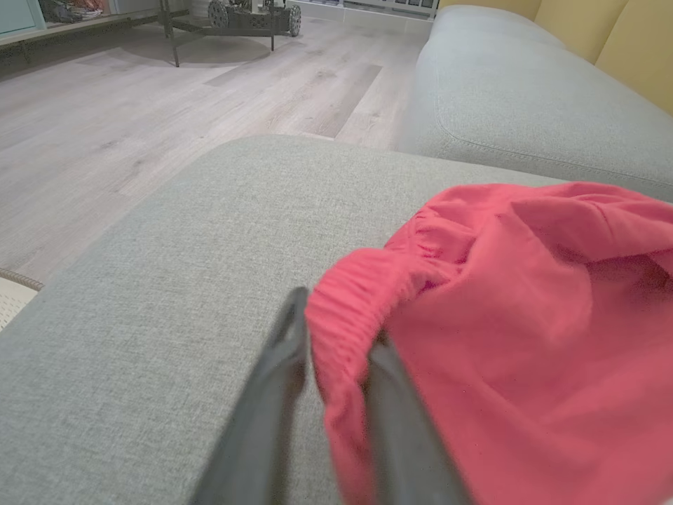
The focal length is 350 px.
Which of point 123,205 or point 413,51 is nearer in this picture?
point 123,205

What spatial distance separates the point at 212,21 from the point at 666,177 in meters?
2.591

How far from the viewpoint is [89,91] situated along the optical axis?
1.322m

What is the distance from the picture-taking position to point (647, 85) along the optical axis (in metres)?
0.886

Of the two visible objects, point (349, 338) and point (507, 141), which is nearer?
point (349, 338)

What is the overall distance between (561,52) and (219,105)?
1209 millimetres

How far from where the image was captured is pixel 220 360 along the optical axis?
6.75 inches

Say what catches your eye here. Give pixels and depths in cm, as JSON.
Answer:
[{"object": "gathered waistband", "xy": [343, 330], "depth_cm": 8.6}]

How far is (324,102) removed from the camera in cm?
147.9

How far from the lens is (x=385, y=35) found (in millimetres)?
2665

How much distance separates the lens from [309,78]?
170.5 centimetres

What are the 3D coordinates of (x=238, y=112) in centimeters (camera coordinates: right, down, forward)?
(-38.6, -55.0, 131.2)

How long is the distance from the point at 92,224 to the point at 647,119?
1.191 metres

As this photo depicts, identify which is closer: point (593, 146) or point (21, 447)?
point (21, 447)

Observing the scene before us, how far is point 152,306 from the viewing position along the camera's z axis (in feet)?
0.639

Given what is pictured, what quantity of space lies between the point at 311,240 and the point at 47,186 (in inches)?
39.89

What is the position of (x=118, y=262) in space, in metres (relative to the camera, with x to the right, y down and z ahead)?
(-0.148, 0.007, 0.225)

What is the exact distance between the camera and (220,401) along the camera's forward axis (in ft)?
0.514
